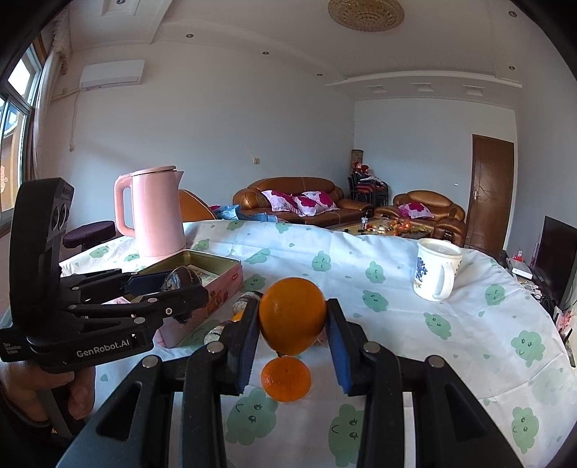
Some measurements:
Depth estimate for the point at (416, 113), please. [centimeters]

Looks like 323.5 cm.

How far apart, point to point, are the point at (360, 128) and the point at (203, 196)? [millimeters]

That's roughly 3646 mm.

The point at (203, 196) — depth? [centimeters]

Somewhere near 261.9 cm.

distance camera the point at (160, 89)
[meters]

1.780 m or so.

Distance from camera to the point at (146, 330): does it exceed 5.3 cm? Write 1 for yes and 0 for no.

1

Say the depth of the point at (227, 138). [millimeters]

That's 2610 mm.

